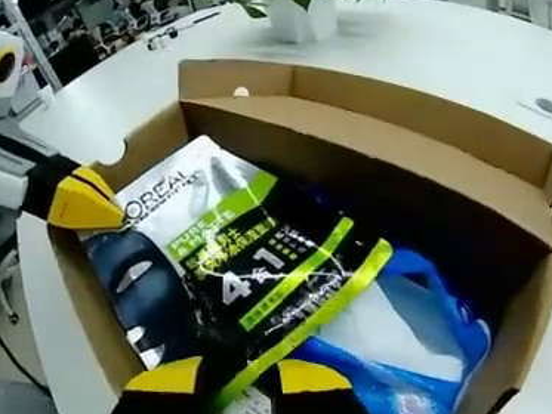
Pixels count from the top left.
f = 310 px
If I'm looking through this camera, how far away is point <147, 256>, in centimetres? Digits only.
15.8
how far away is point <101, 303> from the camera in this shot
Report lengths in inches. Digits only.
6.0
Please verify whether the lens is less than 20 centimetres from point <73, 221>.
Yes
